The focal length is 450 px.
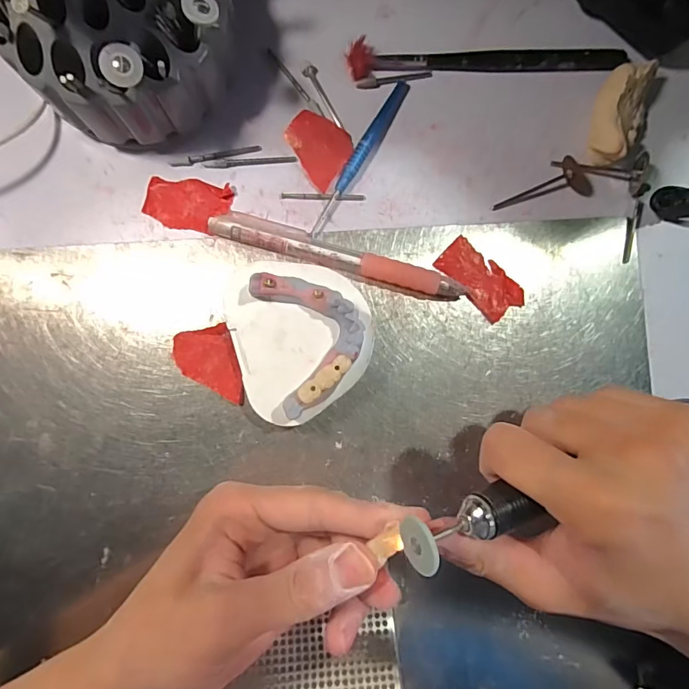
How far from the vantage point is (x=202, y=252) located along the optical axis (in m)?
0.23

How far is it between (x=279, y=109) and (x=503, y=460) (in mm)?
209

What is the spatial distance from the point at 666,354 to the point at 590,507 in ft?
0.46

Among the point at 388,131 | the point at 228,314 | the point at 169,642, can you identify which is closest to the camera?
the point at 169,642

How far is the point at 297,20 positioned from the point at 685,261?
25.1 centimetres

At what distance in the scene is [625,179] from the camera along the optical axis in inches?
9.78

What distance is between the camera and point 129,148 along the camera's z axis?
234mm

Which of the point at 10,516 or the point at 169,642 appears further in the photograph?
the point at 10,516

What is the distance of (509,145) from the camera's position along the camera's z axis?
0.25 metres

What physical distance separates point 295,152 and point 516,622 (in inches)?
10.75

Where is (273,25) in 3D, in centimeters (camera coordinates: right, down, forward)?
(-3.8, -17.2, 24.3)

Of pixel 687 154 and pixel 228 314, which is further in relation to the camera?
pixel 687 154

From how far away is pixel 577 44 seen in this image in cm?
24.4

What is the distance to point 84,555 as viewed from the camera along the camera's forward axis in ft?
0.73

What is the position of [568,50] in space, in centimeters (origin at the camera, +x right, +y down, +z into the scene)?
(12.0, -15.7, 24.1)

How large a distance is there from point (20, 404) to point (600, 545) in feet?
0.86

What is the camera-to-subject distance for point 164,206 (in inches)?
9.29

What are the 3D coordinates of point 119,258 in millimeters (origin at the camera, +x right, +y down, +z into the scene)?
(-117, -45, 233)

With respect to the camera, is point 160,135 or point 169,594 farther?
point 160,135

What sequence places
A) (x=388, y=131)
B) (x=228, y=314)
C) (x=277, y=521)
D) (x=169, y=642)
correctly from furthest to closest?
(x=388, y=131), (x=228, y=314), (x=277, y=521), (x=169, y=642)

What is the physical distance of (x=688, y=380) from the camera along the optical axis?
245mm

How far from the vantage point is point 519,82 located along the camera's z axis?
0.24 m

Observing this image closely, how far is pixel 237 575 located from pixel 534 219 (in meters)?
0.23
